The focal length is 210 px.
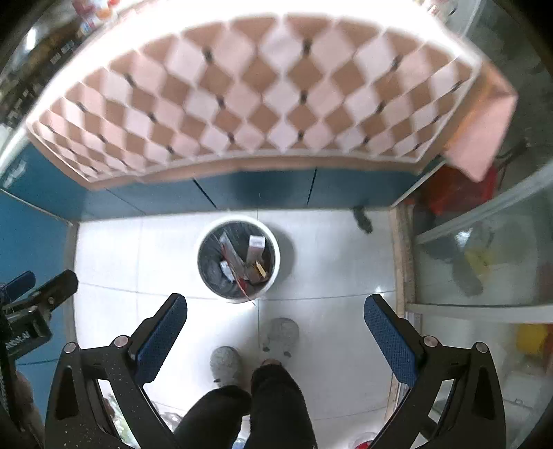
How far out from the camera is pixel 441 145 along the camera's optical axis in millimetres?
322

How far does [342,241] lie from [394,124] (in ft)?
1.675

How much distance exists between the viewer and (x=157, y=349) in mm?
80

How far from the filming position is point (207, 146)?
33.9 centimetres

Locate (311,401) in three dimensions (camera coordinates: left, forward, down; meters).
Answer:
(-0.123, 0.595, 0.618)

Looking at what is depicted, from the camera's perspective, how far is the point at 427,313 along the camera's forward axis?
0.582 meters

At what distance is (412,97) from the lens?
23.2cm

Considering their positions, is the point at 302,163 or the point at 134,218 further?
the point at 134,218

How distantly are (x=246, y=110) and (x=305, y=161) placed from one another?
0.532ft

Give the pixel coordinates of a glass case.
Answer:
(484,263)

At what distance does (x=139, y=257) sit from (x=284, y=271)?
1.923 ft

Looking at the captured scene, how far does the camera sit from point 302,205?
746mm

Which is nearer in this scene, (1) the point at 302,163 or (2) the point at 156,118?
(2) the point at 156,118

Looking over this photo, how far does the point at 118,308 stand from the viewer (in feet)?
2.240

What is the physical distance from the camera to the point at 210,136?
12.50 inches

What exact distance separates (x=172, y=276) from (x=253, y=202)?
40.5 centimetres

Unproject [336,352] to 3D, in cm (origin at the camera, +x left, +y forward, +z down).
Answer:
(-20.7, 64.5, 42.4)
